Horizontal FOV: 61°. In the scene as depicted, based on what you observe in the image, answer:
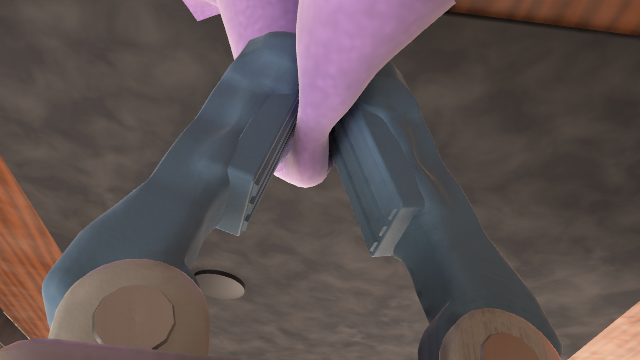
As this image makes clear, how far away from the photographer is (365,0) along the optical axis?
0.080 metres

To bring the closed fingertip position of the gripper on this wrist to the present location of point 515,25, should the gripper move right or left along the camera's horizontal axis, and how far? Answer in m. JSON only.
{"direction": "right", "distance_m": 0.125}

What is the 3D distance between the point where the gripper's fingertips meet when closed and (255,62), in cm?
2.2

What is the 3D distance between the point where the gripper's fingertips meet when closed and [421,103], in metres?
0.298

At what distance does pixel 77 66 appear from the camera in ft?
1.382

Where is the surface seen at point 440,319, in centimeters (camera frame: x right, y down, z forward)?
(1.8, 2.1, 8.2)

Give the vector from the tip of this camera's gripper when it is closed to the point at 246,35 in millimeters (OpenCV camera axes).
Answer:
(-17, -13, 10)

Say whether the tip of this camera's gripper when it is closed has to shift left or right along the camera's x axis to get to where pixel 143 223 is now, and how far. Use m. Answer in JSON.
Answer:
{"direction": "left", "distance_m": 0.024}

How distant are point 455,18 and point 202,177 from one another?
0.986 ft

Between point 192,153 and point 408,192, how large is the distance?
0.120ft

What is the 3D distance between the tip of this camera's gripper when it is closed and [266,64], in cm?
2.1

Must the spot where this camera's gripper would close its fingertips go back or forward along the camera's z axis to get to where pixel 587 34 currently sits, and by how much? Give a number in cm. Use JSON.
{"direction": "forward", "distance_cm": 22.2}

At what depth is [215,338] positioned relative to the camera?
0.846 metres

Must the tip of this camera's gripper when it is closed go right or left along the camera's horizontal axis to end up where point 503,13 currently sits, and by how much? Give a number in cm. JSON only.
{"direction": "right", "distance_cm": 11.8}

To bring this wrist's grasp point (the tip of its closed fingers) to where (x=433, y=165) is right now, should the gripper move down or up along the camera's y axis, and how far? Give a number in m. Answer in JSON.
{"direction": "down", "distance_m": 0.019}

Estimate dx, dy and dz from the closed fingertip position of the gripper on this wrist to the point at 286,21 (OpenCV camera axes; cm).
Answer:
(-0.7, -1.6, 0.9)

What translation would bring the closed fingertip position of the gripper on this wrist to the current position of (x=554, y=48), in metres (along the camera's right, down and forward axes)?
(0.154, -0.064, 0.233)

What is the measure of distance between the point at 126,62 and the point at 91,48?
26mm

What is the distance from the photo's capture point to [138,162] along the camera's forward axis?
0.510 meters

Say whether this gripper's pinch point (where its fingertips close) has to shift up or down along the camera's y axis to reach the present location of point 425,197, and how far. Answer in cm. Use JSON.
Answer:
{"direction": "down", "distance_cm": 2.5}
